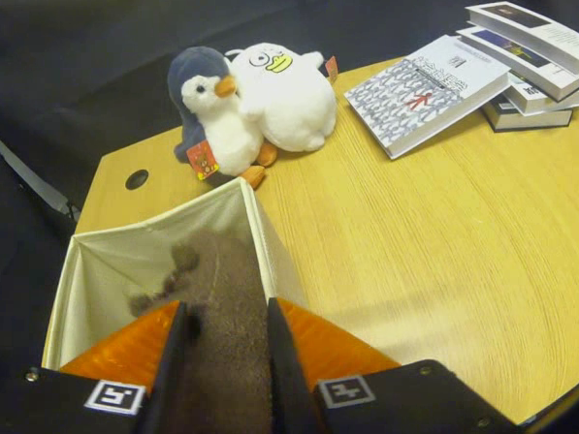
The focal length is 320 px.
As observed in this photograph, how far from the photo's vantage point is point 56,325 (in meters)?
0.20

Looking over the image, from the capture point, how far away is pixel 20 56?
1.497ft

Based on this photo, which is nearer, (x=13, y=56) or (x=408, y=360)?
(x=408, y=360)

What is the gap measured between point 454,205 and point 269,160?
0.28 metres

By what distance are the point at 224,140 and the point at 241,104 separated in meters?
0.06

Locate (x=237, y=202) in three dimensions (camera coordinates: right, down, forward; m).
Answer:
(-0.042, -0.013, 0.256)

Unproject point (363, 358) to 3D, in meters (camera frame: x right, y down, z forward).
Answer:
(0.028, 0.057, 0.100)

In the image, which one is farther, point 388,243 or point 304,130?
point 304,130

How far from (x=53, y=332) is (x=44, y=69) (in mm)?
722

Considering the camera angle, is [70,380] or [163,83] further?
[163,83]

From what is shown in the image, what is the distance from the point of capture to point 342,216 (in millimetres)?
408

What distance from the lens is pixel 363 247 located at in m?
0.38

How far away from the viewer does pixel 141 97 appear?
25.84 inches

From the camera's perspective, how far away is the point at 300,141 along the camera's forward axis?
463mm

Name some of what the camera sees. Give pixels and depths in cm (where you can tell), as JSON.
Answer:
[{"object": "grey-and-white penguin", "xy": [215, 120], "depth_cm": 40.6}, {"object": "wooden table", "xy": [467, 246], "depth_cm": 33.7}, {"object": "white duck", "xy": [283, 96], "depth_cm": 41.0}, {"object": "open cream fabric storage box", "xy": [99, 275], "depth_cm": 27.3}, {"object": "fuzzy brown shoe", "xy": [220, 324]}]

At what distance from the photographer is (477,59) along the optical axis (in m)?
0.38

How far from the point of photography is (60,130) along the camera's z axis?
25.86 inches

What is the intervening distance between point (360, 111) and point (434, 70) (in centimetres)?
15.6
